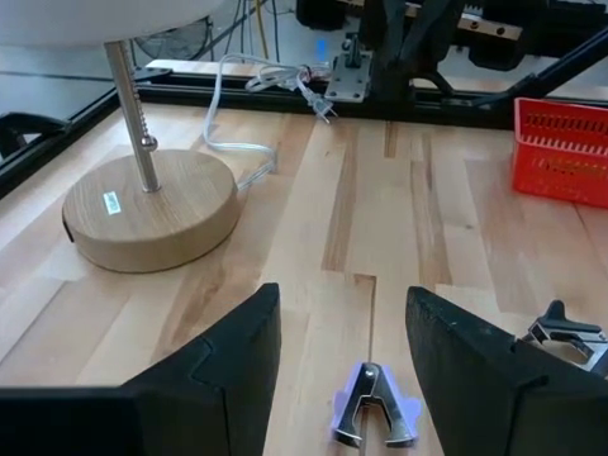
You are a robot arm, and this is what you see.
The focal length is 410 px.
The photo places the purple staple remover located at (373, 381) at a depth of 234 mm.
As the crow flies, the purple staple remover located at (373, 381) to the spot at pixel (243, 305) is 167 mm.
Seen from the camera, the spot at pixel (461, 107) lies at a depth of 511 mm.
